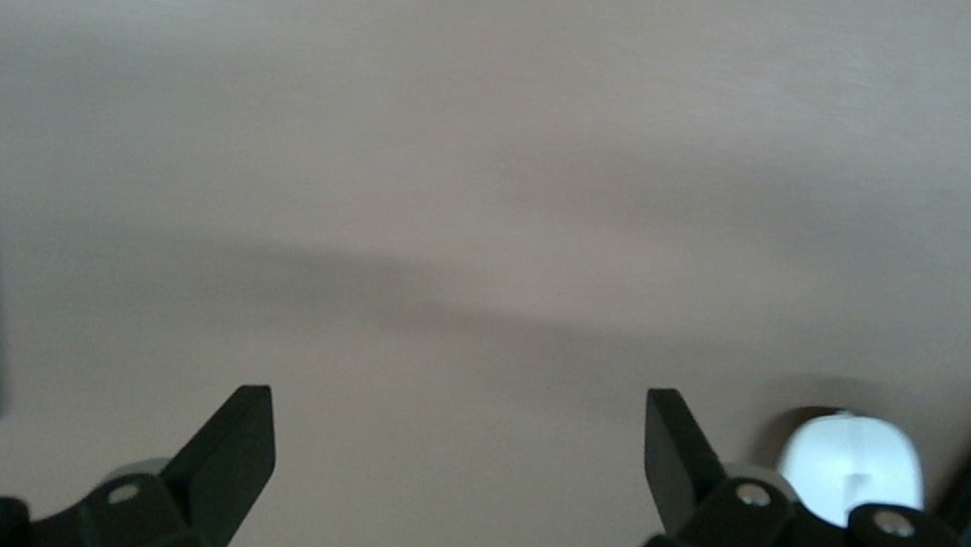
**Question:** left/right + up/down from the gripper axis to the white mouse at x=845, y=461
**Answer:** 150 millimeters right and 57 millimeters down.

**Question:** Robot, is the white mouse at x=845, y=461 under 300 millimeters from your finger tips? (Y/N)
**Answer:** Y.

